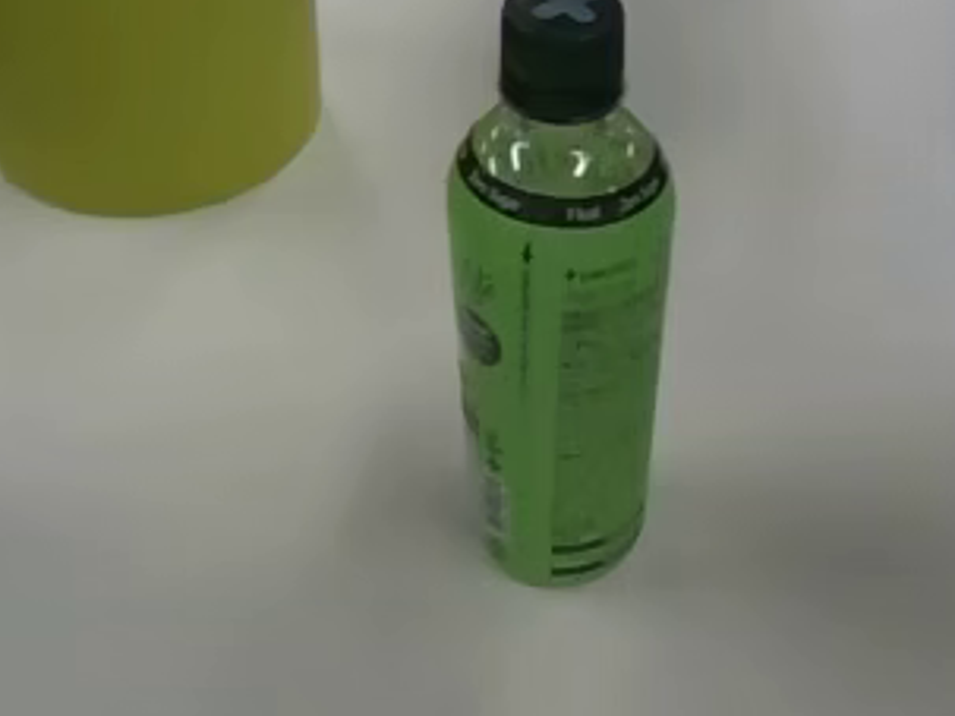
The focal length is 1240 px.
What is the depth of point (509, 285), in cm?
33.0
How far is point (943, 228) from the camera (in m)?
0.572
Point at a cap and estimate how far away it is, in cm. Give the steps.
Location: (553, 48)
Edges: (502, 48), (622, 48)
Apparent span = 622 - 502 = 120 px
Actual span ≈ 2.9 cm
Distance = focal length × actual span / apparent span = 1240 × 2.9 / 120 = 30.0 cm
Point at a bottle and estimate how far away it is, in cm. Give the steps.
Location: (559, 225)
Edges: (455, 280), (666, 280)
Apparent span = 666 - 455 = 211 px
Actual span ≈ 5.9 cm
Distance = focal length × actual span / apparent span = 1240 × 5.9 / 211 = 34.7 cm
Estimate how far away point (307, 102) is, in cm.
57.7
